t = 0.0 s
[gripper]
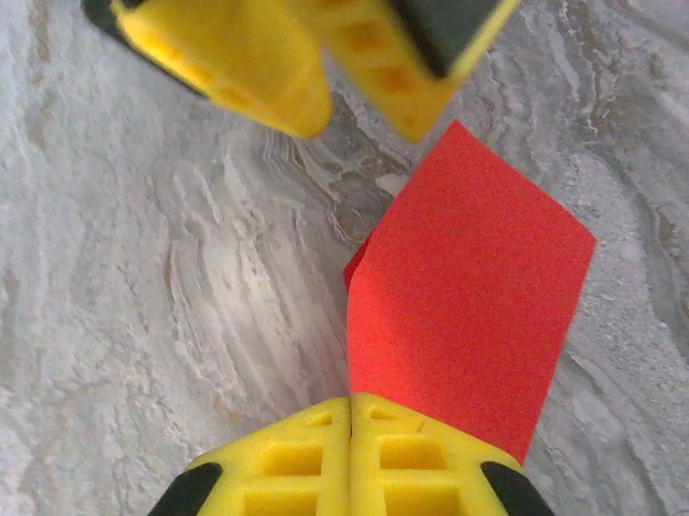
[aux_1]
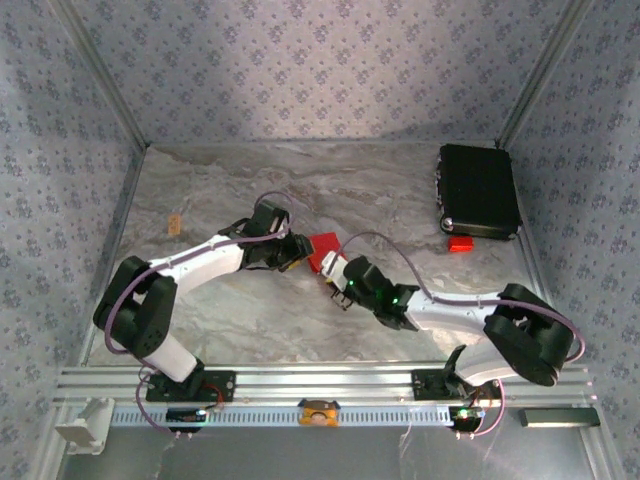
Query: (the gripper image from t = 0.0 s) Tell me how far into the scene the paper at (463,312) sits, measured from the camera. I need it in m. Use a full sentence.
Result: Along the camera's viewing axis, the paper at (463,312) is 0.171 metres out.
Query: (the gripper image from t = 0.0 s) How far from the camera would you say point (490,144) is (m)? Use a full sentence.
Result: The z-distance from the camera to point (490,144) is 0.235 metres.
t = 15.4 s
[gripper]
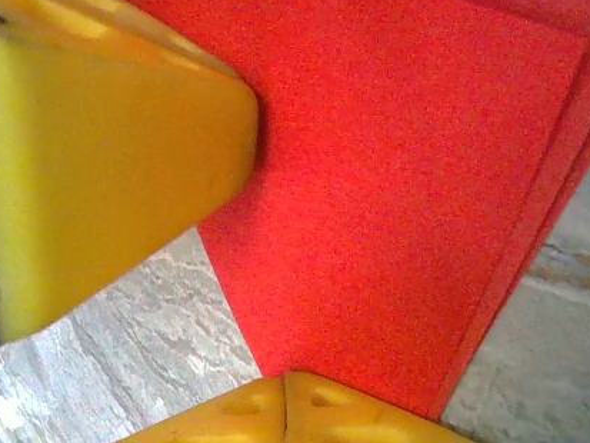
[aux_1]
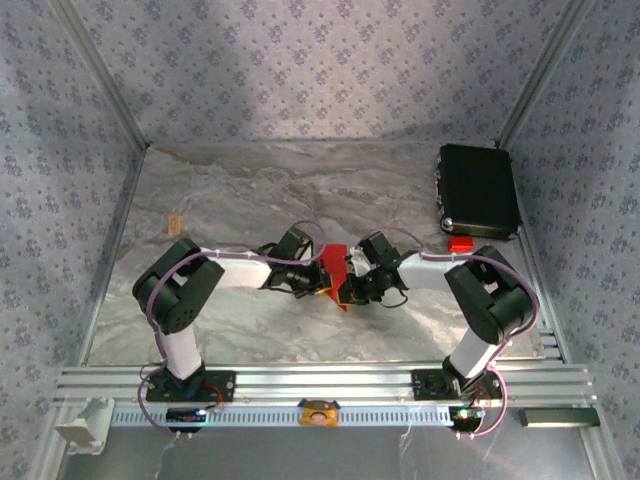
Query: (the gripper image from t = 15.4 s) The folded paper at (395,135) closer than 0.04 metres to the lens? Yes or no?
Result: No.
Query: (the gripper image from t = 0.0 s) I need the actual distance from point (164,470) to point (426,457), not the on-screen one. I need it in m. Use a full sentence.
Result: Measured point to point, point (164,470) and point (426,457) are 0.109 metres apart.
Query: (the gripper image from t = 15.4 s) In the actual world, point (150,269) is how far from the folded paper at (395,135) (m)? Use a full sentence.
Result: The folded paper at (395,135) lies at a distance from point (150,269) of about 0.068 metres.
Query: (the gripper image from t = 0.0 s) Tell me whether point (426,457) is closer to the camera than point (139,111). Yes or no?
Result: Yes.
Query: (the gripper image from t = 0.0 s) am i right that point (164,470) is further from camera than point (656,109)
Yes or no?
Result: No.
